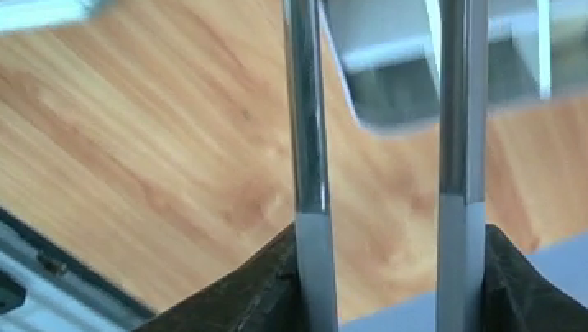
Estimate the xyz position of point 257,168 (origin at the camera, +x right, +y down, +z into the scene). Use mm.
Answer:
(-19, 1, 419)

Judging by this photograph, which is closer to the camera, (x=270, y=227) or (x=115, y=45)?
(x=115, y=45)

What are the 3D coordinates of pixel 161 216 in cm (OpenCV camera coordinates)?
(-7.6, 3.0, 44.5)

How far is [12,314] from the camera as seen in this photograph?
0.514 m

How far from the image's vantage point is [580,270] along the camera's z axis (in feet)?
1.729

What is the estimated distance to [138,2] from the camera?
33.5 cm

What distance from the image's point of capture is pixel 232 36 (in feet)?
1.152

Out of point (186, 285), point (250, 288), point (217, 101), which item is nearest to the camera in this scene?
point (250, 288)

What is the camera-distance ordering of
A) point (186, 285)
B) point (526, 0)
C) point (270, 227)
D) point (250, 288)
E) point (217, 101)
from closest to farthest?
point (250, 288)
point (526, 0)
point (217, 101)
point (270, 227)
point (186, 285)

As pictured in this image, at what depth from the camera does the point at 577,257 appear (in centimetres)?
53.1

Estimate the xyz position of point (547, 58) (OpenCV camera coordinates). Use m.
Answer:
(0.112, -0.047, 0.296)

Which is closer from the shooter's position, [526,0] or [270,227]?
[526,0]

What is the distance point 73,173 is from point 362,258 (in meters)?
0.193

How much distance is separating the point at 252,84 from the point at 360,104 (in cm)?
7.9

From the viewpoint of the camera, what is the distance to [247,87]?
375mm

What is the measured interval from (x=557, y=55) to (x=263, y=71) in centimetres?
14.7

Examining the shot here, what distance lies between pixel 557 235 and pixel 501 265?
416 millimetres

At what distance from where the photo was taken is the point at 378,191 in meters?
0.441

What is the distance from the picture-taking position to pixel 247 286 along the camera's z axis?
4.17 inches

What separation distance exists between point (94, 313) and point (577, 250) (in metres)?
0.361

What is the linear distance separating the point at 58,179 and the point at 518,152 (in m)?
0.266

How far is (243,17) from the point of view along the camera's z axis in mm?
343

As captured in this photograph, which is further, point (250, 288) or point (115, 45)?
point (115, 45)
